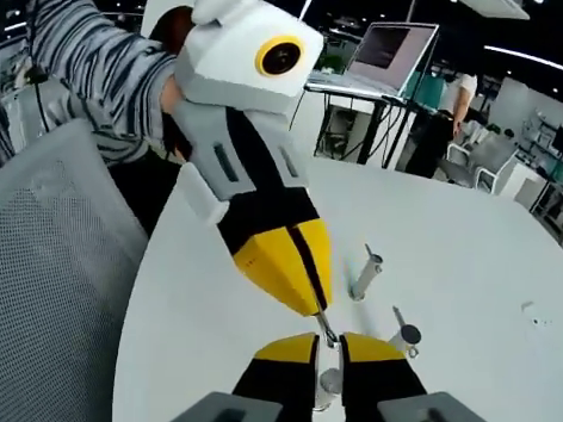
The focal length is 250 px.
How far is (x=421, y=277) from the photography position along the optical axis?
305 mm

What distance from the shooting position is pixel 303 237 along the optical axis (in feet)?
0.433

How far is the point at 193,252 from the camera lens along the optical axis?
11.31 inches

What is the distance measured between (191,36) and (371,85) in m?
0.644

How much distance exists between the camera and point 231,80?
124 millimetres

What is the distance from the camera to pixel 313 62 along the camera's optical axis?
5.21 inches

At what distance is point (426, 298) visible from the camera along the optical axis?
27.3 cm

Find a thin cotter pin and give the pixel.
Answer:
[326,326]

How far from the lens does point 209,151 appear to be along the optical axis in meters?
0.124

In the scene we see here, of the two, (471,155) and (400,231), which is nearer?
(400,231)

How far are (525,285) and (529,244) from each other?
247 mm

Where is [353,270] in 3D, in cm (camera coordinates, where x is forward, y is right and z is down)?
(30.3, 9.0, 7.5)

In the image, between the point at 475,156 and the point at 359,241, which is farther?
the point at 475,156

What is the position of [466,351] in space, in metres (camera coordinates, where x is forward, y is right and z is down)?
(0.205, 0.215, 0.168)

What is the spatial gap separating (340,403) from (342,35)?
5.427 meters

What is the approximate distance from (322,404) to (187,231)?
0.252 metres

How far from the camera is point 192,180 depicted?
118 millimetres

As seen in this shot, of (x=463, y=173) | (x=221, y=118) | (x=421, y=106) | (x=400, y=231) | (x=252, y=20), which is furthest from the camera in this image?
(x=463, y=173)
